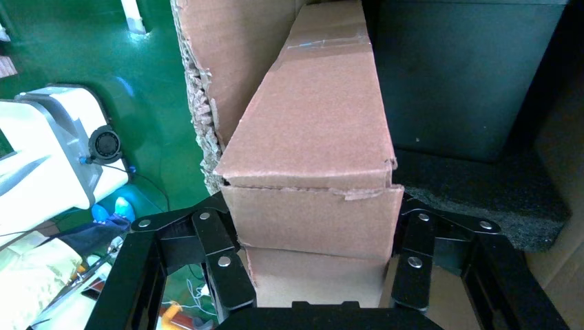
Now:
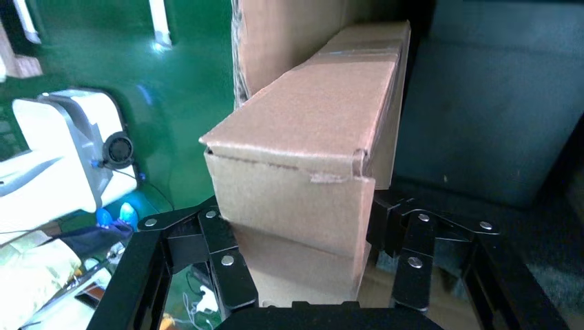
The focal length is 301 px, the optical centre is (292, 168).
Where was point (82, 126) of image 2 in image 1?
[65, 123]
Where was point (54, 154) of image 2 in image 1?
[40, 154]
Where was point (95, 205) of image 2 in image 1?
[88, 202]
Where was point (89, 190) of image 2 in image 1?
[80, 187]
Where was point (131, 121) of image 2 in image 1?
[115, 114]
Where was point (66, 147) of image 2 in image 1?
[51, 146]
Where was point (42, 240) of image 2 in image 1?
[40, 241]
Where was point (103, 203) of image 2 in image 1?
[96, 199]
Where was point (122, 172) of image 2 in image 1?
[111, 166]
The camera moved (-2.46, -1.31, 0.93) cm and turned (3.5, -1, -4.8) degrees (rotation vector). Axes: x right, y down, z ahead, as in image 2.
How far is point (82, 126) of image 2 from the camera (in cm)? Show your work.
In image 1: (65, 123)
Lens distortion: small
With the camera's turn undone = (65, 123) rotated by (-3.5, 1, 4.8) degrees = (79, 124)
Disparity in x = 79 - 82 = -3 px, too small to triangulate
Estimated depth ≈ 151.1 cm
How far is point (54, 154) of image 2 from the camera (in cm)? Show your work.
In image 1: (40, 154)
Lens distortion: small
With the camera's turn undone = (40, 154) rotated by (-3.5, 1, 4.8) degrees = (51, 152)
Disparity in x = 51 - 54 = -3 px, too small to triangulate
Estimated depth ≈ 154.9 cm
